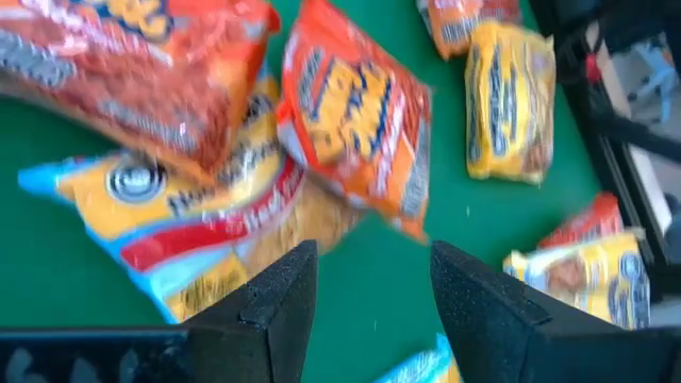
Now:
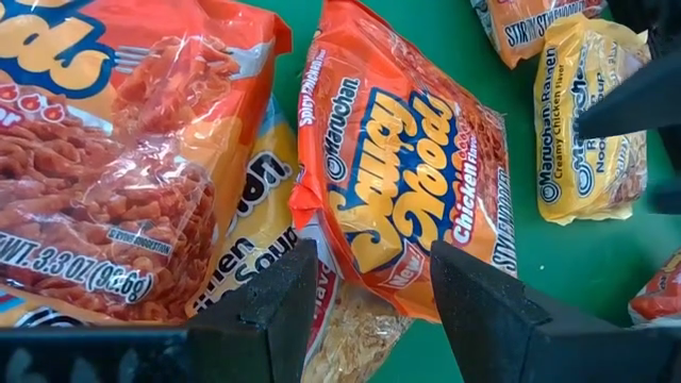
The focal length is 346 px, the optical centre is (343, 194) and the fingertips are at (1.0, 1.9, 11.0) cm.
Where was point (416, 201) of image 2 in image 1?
[358, 124]
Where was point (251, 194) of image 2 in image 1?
[251, 113]
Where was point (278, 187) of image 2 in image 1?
[267, 113]
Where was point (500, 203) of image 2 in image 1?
[419, 140]
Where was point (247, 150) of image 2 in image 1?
[249, 86]
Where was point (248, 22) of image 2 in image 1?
[253, 8]
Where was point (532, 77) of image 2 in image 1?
[463, 69]
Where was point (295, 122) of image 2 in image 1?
[280, 74]
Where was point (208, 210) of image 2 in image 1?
[226, 112]
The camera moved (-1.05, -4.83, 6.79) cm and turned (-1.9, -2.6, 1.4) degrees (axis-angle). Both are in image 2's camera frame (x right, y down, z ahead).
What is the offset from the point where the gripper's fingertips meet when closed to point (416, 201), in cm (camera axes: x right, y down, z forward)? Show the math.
Same point in image 1: (358, 124)
Lens distortion: small
Without the rotation = (358, 124) rotated by (1.9, 2.6, -1.4) degrees = (372, 111)
Disparity in y = 111 - 201 = -90 px
Pixels from centre = 111 - 194 = -83 px
Depth = (focal length * move down - pixels from centre * move ahead) / disparity = (346 * (-4.83) - (-83) * 6.79) / (-90) = (-1671.18 - (-563.57)) / (-90) = -1107.61 / (-90) = 12.3 cm
Right of the camera = (x - centre x) * depth / focal length = (416 - 343) * 12.3 / 346 = 2.6 cm
Down from the camera = (y - centre y) * depth / focal length = (201 - 194) * 12.3 / 346 = 0.2 cm
Offset = (right, down, depth) - fingertips = (2.6, 0.2, 12.3) - (1.0, 1.9, 11.0) = (1.6, -1.7, 1.3) cm
If I closed now, would that point be between the fingertips? no
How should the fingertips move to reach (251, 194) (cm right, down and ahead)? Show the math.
Same point in image 1: (251, 113)
Lens distortion: small
Without the rotation = (251, 113) rotated by (1.9, 2.6, -1.4) degrees = (265, 104)
Disparity in y = 104 - 194 = -90 px
Pixels from centre = 104 - 194 = -90 px
Depth = (focal length * move down - pixels from centre * move ahead) / disparity = (346 * (-4.83) - (-90) * 6.79) / (-90) = (-1671.18 - (-611.1)) / (-90) = -1060.08 / (-90) = 11.8 cm
Right of the camera = (x - centre x) * depth / focal length = (251 - 343) * 11.8 / 346 = -3.1 cm
Down from the camera = (y - centre y) * depth / focal length = (194 - 194) * 11.8 / 346 = 0.0 cm
Offset = (right, down, depth) - fingertips = (-3.1, 0.0, 11.8) - (1.0, 1.9, 11.0) = (-4.1, -1.9, 0.8) cm
If I closed now, would that point be between the fingertips? maybe
